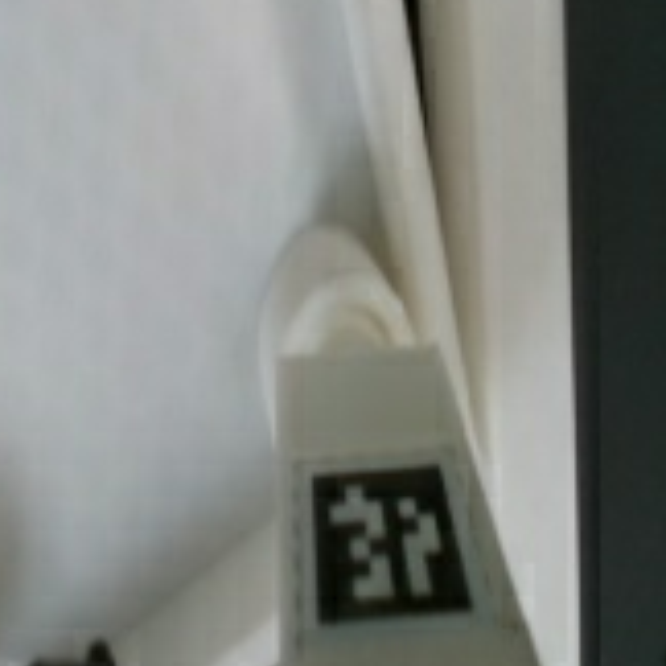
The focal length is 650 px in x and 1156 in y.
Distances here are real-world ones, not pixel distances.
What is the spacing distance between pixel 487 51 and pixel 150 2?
0.07m

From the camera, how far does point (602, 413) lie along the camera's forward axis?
0.617 feet

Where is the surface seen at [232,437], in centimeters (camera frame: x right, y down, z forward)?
(-2.5, 1.5, 16.2)

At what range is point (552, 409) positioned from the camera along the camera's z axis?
0.15 metres

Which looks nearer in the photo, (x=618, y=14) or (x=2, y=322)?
(x=2, y=322)

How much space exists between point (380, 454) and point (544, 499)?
0.216 feet

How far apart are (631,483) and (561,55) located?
9.2 cm

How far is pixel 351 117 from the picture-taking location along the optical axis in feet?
0.52

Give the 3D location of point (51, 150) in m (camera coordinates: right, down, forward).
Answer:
(-0.062, -0.023, 0.145)

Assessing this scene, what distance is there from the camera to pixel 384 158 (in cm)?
15.3

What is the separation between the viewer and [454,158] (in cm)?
14.1

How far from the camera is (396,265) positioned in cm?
15.5

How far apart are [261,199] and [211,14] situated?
0.085 feet

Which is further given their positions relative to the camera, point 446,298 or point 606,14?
point 606,14

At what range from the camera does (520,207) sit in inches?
5.54

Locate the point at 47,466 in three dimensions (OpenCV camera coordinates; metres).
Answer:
(-0.067, 0.018, 0.154)

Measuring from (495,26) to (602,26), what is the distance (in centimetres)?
5.2

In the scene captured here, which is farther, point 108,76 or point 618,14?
point 618,14

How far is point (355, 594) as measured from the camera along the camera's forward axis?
3.54 inches

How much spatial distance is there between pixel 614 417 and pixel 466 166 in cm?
8.1

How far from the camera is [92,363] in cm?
15.3
